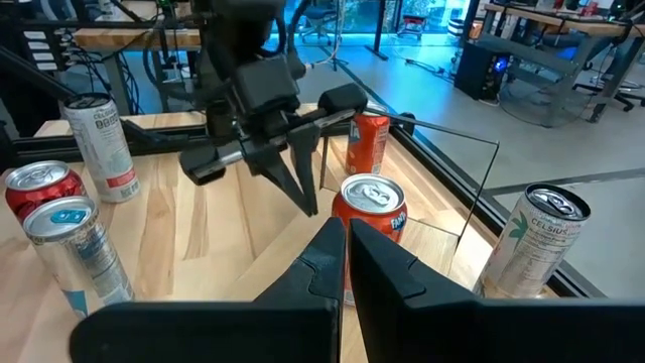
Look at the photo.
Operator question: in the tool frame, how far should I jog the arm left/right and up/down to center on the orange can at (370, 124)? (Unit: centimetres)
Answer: 7.1 right; 4.6 down
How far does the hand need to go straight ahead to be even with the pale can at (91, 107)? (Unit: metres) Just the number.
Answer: 0.325
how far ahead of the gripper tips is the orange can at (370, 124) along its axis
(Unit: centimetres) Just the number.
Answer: 43.2
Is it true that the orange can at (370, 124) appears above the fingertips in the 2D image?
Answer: yes
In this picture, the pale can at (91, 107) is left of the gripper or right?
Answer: left
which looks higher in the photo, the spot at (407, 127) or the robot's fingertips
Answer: the spot at (407, 127)
